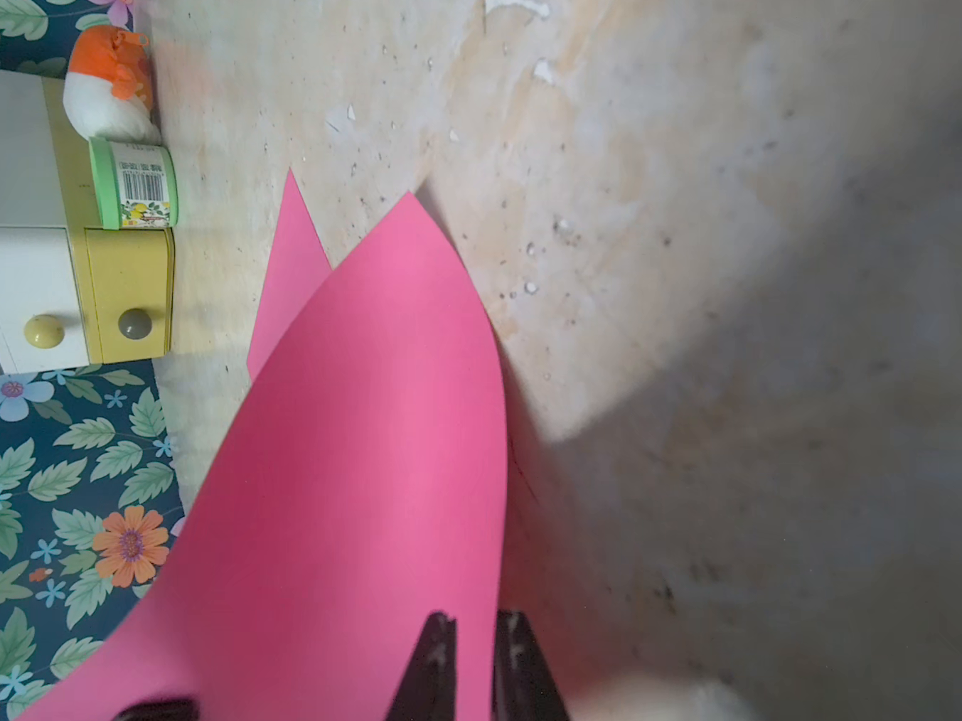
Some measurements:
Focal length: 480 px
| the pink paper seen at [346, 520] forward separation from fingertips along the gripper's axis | 3.8 centimetres. |
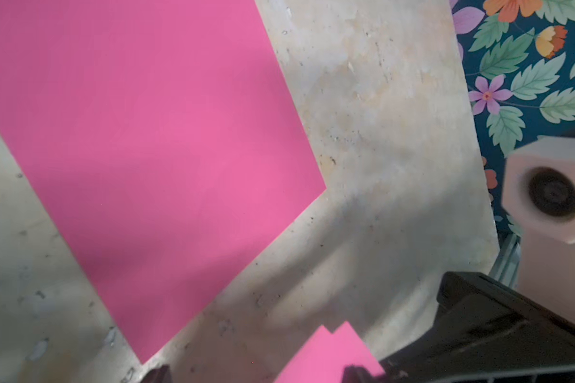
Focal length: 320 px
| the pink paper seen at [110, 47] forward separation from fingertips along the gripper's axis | 7.9 centimetres. |
